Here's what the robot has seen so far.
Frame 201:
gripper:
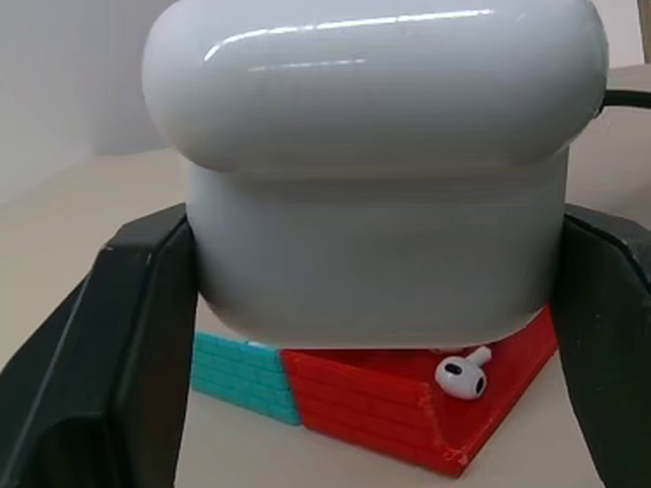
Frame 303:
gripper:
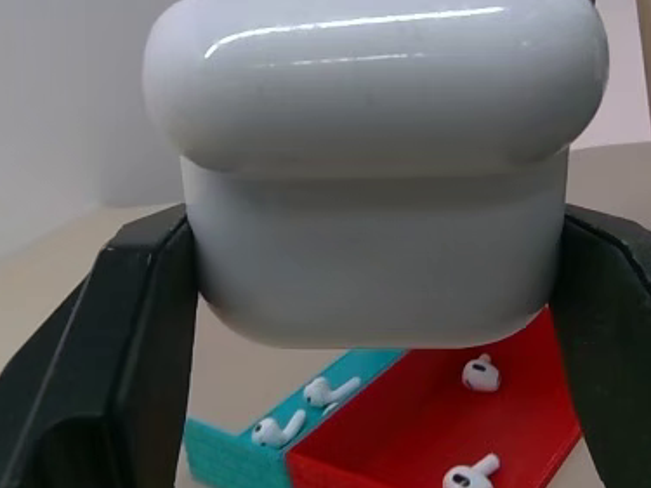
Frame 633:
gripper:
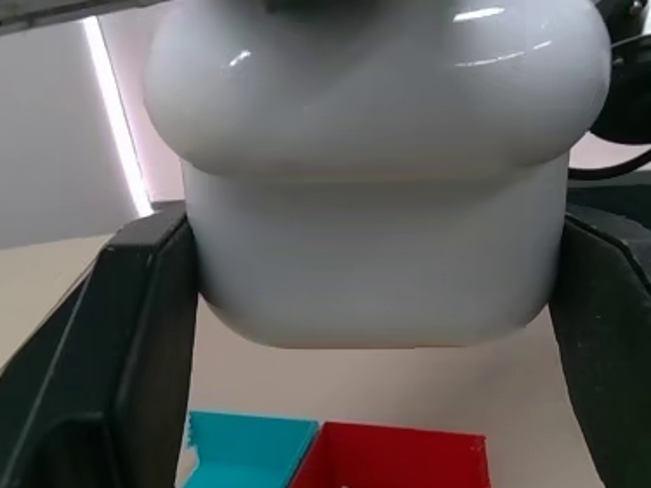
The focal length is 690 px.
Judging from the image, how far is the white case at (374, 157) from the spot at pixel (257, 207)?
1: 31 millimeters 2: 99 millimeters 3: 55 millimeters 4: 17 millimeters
4
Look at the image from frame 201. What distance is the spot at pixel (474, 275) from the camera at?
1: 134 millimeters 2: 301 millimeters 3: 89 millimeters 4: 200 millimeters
3
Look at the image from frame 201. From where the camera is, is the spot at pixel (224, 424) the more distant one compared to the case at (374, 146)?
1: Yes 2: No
1
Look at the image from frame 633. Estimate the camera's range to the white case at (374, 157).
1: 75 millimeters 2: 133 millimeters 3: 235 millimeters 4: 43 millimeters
1
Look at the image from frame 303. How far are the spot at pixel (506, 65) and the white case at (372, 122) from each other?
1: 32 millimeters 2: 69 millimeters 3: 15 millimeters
3
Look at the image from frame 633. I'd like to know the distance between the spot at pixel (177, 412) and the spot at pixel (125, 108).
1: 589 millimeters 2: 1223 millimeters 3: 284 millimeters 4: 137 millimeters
2
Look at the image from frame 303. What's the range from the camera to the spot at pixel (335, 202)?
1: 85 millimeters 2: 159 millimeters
1
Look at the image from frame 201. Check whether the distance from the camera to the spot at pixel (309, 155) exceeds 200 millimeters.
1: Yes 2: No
2
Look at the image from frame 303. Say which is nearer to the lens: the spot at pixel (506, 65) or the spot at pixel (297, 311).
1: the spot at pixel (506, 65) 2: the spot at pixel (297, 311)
1
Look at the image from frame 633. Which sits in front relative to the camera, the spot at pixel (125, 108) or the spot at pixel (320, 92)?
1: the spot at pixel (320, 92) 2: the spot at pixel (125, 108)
1
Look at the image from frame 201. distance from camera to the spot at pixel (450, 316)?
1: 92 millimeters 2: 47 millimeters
1
